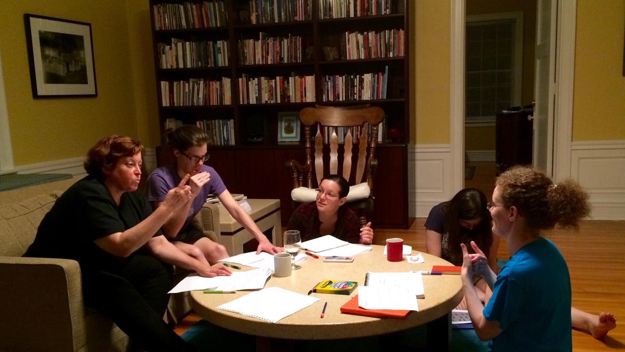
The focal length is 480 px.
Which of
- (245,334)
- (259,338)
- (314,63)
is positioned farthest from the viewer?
(314,63)

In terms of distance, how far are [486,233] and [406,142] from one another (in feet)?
6.01

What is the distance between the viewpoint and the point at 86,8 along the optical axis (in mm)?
4141

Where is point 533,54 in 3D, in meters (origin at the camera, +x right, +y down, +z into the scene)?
(3.43, -1.89, 7.50)

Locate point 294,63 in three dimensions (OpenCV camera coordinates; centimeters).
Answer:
(-16, -97, 417)

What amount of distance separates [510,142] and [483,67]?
2.28 metres

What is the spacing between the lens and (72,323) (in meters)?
1.67

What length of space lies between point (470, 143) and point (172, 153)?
6511 millimetres

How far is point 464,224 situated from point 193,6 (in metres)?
3.29

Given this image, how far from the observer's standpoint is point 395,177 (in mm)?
4051

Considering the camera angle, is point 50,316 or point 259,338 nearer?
point 259,338

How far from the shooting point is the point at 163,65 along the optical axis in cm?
450

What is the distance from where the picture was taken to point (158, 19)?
174 inches

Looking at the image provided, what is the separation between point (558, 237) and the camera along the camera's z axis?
3.75m

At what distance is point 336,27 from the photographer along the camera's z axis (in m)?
4.31

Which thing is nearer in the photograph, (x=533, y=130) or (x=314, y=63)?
(x=314, y=63)

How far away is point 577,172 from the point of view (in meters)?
4.19

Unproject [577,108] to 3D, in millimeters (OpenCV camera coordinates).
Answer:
(2262, -574, 4102)

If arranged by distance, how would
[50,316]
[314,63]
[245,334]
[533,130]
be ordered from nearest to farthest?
[50,316], [245,334], [314,63], [533,130]

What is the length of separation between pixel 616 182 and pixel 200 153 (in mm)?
3620

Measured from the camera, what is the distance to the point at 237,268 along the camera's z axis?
1.87m

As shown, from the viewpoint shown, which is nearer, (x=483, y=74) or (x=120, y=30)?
(x=120, y=30)

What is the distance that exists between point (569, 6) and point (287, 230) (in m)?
3.42
